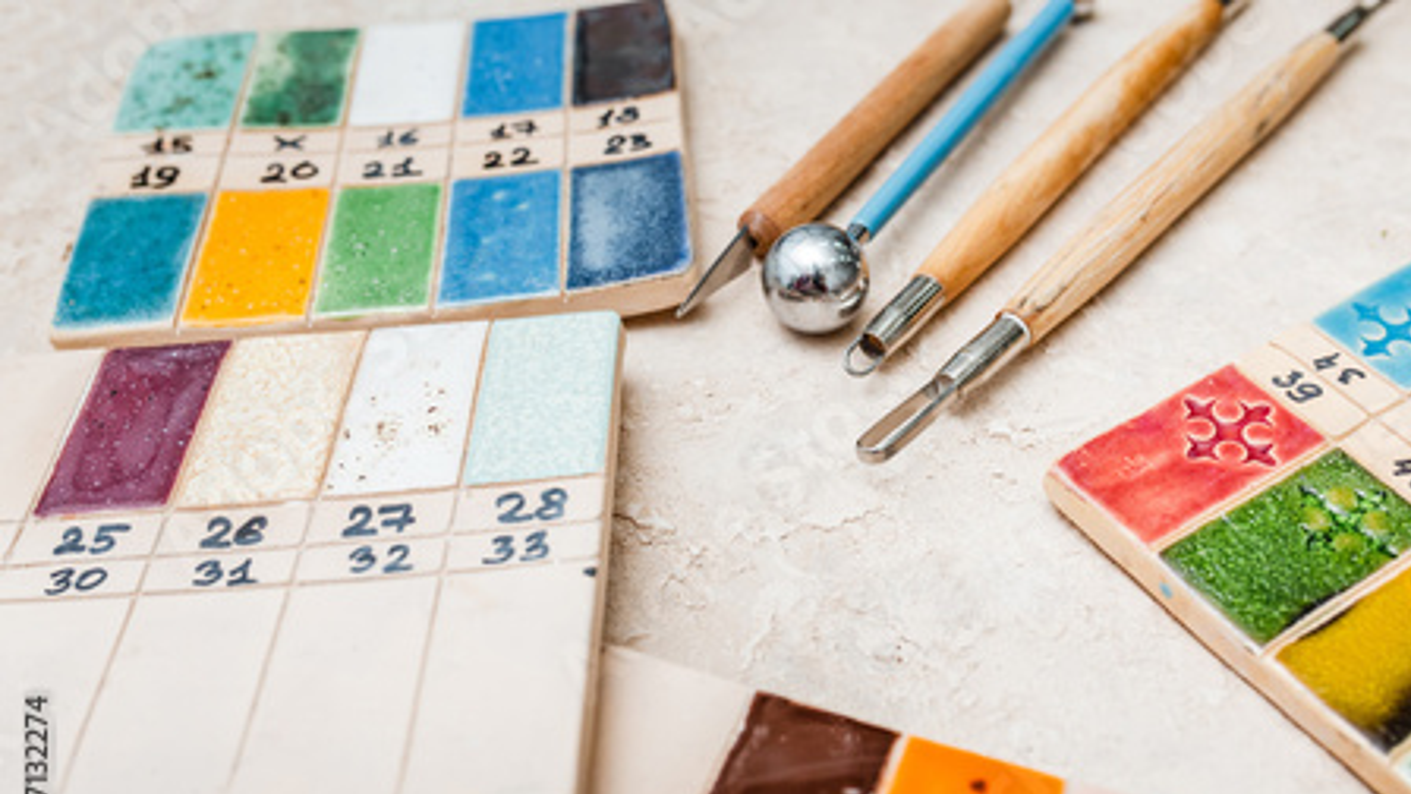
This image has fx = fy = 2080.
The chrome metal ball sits 0.31 metres from the camera.
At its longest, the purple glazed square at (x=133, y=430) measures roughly 0.03 metres.
